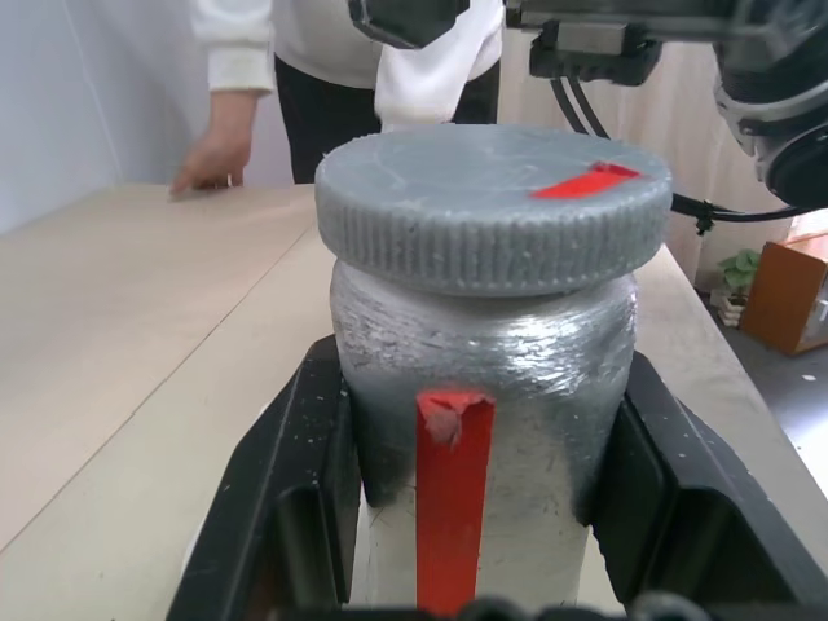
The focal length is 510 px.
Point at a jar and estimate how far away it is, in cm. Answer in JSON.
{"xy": [484, 285], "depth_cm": 5.4}
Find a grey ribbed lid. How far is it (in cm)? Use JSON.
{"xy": [430, 207], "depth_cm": 5.5}
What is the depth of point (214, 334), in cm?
39.9
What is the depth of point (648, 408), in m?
0.07
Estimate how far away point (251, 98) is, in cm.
67.1
